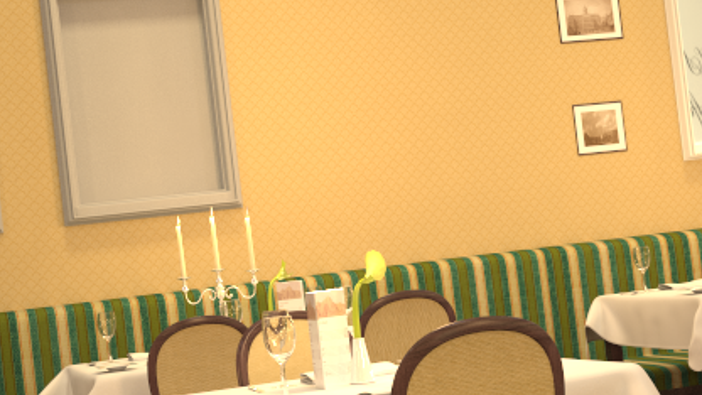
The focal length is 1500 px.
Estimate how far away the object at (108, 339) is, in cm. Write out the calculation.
Opposite edges: (105, 311), (108, 365)
Physical size ≈ 24.5 cm
Apparent size = √((108 - 105)² + (365 - 311)²) = 54 px
Depth = focal length × physical size / apparent size = 1500 × 24.5 / 54 = 680.6 cm
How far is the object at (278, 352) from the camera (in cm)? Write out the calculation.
Opposite edges: (275, 310), (285, 394)
Physical size ≈ 26.2 cm
Apparent size = √((285 - 275)² + (394 - 310)²) = 85 px
Depth = focal length × physical size / apparent size = 1500 × 26.2 / 85 = 462.4 cm
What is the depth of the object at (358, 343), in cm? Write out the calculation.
Opposite edges: (373, 250), (356, 383)
Physical size ≈ 38.2 cm
Apparent size = √((373 - 356)² + (383 - 250)²) = 134 px
Depth = focal length × physical size / apparent size = 1500 × 38.2 / 134 = 427.6 cm
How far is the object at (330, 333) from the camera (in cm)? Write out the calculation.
Opposite edges: (324, 289), (333, 389)
Physical size ≈ 28.7 cm
Apparent size = √((333 - 324)² + (389 - 289)²) = 100 px
Depth = focal length × physical size / apparent size = 1500 × 28.7 / 100 = 430.5 cm
